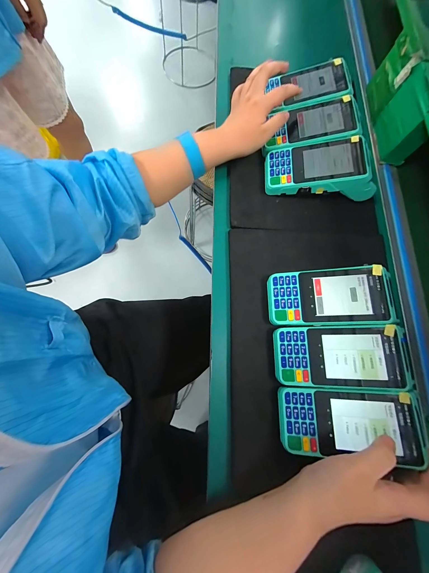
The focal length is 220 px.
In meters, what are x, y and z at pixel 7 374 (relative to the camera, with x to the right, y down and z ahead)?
(-0.165, 0.070, 0.177)

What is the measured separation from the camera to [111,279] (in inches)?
49.23

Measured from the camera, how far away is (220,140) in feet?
1.134

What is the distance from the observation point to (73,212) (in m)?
0.237

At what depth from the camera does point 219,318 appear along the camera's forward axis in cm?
33.9

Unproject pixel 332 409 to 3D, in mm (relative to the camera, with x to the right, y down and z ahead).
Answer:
(141, 147, 266)

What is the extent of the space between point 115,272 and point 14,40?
0.930 meters

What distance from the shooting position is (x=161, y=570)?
0.740 feet

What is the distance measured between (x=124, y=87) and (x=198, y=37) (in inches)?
24.46

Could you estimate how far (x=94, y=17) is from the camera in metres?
1.062

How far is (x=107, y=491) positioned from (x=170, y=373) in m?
0.291

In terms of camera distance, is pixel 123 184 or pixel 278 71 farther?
pixel 278 71

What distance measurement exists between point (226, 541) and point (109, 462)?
14.6cm

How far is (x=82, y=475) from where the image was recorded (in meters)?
0.199

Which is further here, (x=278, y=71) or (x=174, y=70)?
(x=174, y=70)

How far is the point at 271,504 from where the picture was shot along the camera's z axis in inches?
9.24

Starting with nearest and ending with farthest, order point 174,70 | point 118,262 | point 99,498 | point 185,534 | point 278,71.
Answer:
point 99,498 → point 185,534 → point 278,71 → point 118,262 → point 174,70

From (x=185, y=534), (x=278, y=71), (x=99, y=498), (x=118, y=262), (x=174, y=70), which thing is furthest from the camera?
(x=174, y=70)

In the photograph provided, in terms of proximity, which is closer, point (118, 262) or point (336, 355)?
point (336, 355)

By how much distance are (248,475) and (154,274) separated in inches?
43.76

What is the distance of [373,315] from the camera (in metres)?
0.274

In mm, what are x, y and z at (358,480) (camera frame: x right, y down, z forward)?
(128, 172, 198)

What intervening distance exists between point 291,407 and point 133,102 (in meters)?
1.922
